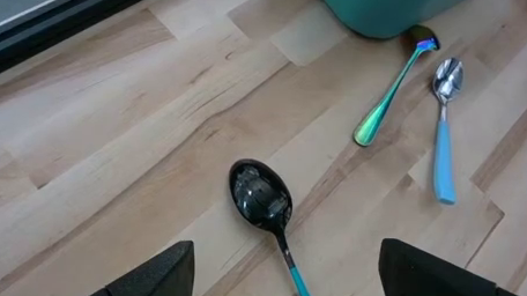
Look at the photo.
Operator: Suppose this picture is shown in an ordinary, unmirrored preview. Does the teal-handled spoon located at (259, 192) appear on the left or right side of the blue handle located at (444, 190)?
Options: right | left
Robot: left
Operator: To bring the blue handle to the middle of the view, should the viewport pan left or right?
Options: left | right
Robot: right
Operator: Would turning the camera left swing it toward or away from the iridescent green spoon located at (421, 34)?
Options: away from | toward
Robot: away from
Operator: If you read the image row by row starting at the bottom edge, which of the blue handle or the iridescent green spoon located at (421, 34) comes up first?
Options: the iridescent green spoon | the blue handle
Robot: the blue handle
Operator: If you average the pixel positions of the iridescent green spoon located at (421, 34) and the teal-handled spoon located at (259, 192), is the result to the right or left of the teal-handled spoon located at (259, 192)?
Options: left | right
Robot: right
